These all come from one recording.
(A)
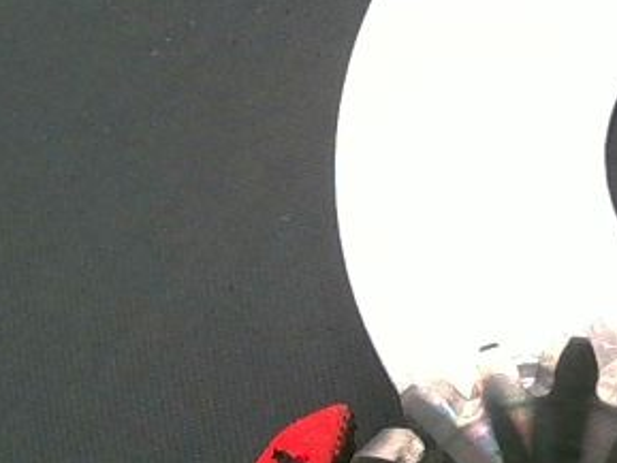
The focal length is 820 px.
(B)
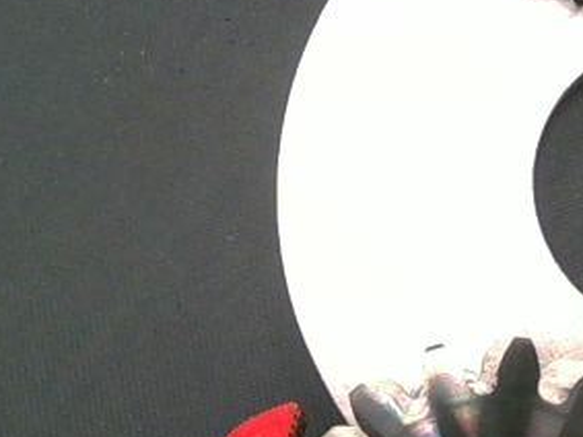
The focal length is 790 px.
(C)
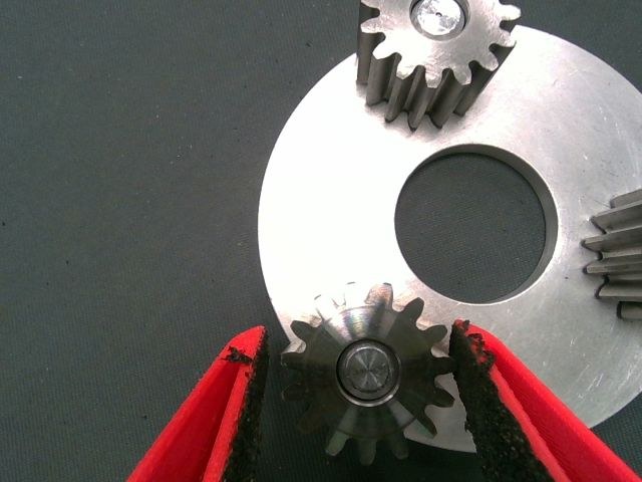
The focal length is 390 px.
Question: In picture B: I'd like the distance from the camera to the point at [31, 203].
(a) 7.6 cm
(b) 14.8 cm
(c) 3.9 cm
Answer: b

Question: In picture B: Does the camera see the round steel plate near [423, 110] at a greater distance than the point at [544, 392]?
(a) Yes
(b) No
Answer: a

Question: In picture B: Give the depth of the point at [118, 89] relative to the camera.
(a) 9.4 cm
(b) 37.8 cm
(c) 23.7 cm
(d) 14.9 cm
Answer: d

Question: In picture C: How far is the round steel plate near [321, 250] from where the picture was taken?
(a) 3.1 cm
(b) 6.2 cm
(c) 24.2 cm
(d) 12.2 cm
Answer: d

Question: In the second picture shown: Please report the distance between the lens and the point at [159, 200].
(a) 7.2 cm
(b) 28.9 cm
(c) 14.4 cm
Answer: c

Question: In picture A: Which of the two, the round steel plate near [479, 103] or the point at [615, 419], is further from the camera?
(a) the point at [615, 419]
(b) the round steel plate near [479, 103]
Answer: b

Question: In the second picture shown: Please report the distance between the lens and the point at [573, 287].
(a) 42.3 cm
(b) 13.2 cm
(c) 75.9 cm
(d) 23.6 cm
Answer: b

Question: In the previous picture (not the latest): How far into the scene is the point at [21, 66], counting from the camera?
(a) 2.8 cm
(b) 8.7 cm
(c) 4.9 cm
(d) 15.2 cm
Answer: d

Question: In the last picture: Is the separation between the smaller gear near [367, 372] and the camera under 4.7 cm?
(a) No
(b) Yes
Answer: a

